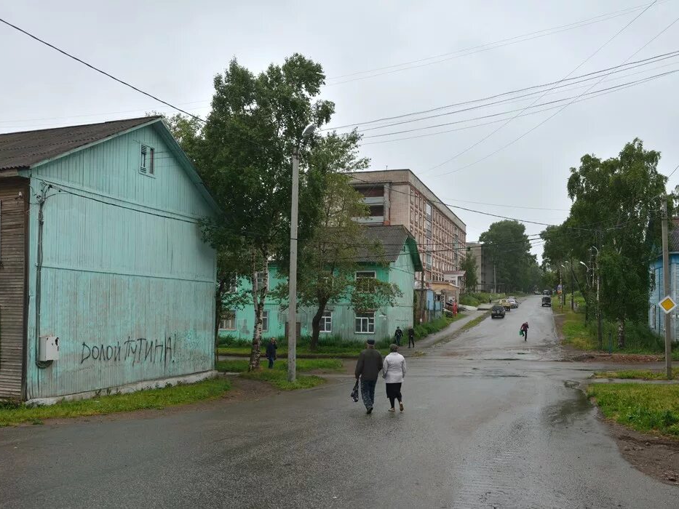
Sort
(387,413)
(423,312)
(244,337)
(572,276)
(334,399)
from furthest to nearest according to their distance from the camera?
(572,276) → (423,312) → (244,337) → (334,399) → (387,413)

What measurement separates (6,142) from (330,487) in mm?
17778

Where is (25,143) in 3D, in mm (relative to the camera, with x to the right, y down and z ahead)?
(-9562, -3375, 19713)

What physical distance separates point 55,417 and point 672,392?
653 inches

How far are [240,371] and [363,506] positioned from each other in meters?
20.5

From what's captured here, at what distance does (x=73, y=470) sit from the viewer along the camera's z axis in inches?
337

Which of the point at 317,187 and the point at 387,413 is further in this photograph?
the point at 317,187

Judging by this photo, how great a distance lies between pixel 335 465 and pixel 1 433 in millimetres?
7252

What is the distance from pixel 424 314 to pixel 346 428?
48.5 metres

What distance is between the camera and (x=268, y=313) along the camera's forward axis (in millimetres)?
46466

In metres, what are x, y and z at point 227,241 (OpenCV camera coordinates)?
(-3.95, -0.45, 22.84)

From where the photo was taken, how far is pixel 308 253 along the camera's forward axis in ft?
82.5

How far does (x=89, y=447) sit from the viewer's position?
34.2 ft

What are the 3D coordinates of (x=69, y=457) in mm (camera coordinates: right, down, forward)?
(-3960, 2982, 9505)

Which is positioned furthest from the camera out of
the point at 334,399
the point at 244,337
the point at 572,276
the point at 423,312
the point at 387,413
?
the point at 572,276

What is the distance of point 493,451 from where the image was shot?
10.2 meters

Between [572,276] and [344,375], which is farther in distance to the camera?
[572,276]

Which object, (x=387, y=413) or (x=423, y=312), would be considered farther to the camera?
(x=423, y=312)

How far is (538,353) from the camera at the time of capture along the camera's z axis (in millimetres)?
40789

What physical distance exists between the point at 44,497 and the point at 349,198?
30.7 m

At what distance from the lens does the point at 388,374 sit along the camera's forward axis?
14.6 meters

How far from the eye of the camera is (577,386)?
2251cm

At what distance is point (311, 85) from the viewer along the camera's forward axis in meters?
23.6
